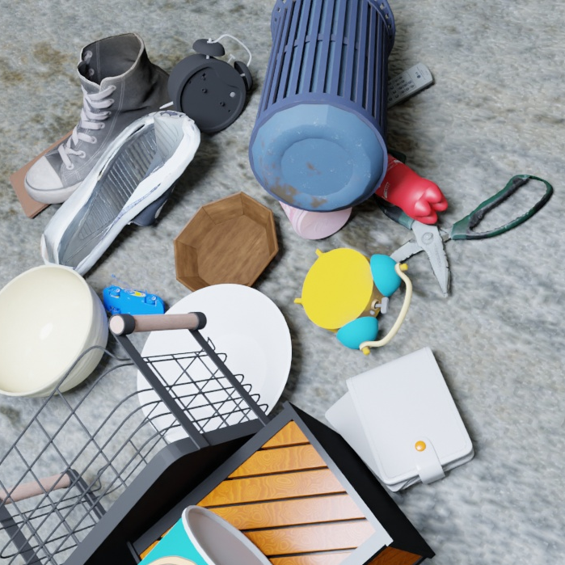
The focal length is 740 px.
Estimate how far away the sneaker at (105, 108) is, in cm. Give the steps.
Edges: (27, 192), (157, 65)
Actual size across the view ≈ 22.3 cm
Apparent size = √((157 - 27)² + (192 - 65)²) = 182 px
Distance = focal length × actual size / apparent size = 740 × 22.3 / 182 = 90.7 cm
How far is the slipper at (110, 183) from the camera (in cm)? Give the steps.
Edges: (43, 262), (189, 117)
Actual size across the view ≈ 24.7 cm
Apparent size = √((189 - 43)² + (262 - 117)²) = 206 px
Distance = focal length × actual size / apparent size = 740 × 24.7 / 206 = 88.7 cm
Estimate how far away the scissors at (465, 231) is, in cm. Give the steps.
Edges: (384, 214), (553, 189)
Actual size across the view ≈ 17.7 cm
Apparent size = √((553 - 384)² + (214 - 189)²) = 171 px
Distance = focal length × actual size / apparent size = 740 × 17.7 / 171 = 76.6 cm
